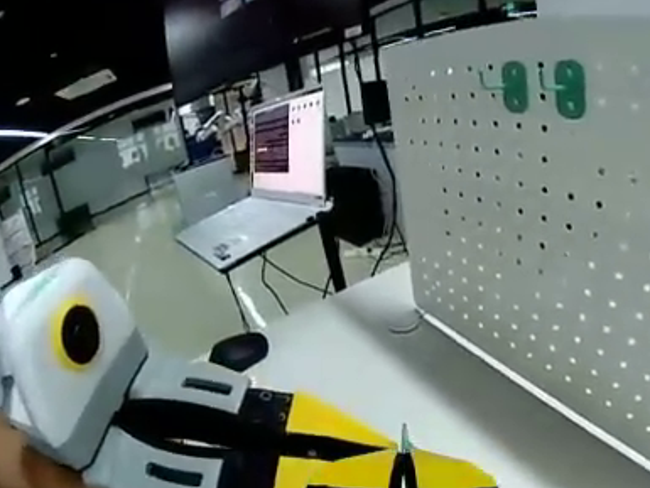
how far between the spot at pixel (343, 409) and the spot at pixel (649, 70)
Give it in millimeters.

432

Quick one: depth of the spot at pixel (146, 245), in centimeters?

449.7

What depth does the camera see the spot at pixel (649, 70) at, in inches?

5.2

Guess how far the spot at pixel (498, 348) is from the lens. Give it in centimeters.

36.3

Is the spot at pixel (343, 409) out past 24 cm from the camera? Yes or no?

yes

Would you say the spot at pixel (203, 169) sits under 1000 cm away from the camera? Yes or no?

yes

